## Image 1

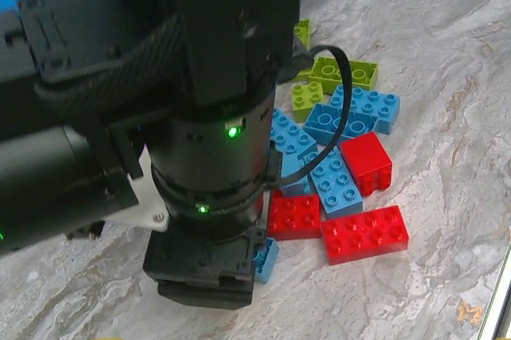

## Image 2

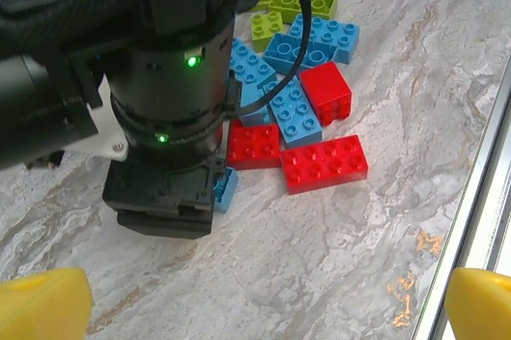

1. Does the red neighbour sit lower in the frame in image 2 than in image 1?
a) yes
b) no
b
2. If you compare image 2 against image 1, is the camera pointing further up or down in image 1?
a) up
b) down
a
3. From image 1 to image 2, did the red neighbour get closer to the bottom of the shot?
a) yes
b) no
b
